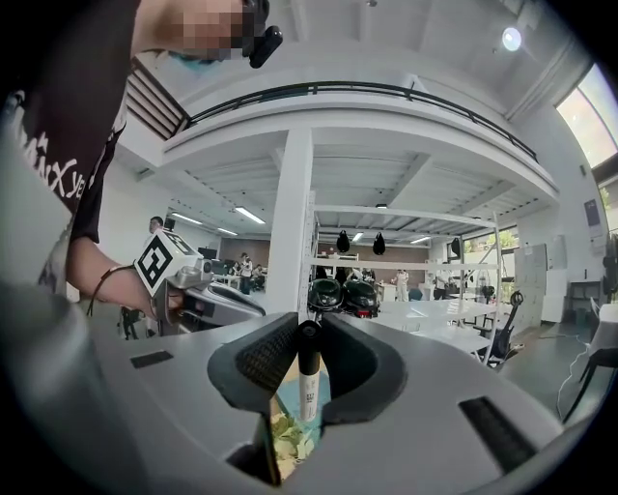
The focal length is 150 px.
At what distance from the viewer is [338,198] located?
317.4 cm

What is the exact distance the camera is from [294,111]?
125.8 centimetres

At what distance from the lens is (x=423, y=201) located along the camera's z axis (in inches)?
107.27

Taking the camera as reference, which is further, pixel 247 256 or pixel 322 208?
pixel 247 256

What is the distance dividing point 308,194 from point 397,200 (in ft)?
7.265

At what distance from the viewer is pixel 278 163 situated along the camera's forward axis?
1.837 meters

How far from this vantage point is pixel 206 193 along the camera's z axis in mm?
2992

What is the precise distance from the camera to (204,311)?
162 millimetres

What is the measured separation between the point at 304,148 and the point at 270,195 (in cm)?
239.0

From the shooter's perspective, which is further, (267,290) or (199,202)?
(199,202)

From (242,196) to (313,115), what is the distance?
2.813 m

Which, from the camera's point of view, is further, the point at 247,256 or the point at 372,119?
the point at 247,256

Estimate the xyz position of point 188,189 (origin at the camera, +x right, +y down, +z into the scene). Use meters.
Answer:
(-3.061, -1.417, 2.946)

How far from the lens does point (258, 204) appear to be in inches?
153.67

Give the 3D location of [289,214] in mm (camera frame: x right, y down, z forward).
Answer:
(-154, -230, 1068)

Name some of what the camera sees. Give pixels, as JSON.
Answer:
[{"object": "marker", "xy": [309, 386]}]

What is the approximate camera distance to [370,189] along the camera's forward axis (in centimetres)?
263.8

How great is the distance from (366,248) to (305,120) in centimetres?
465.1
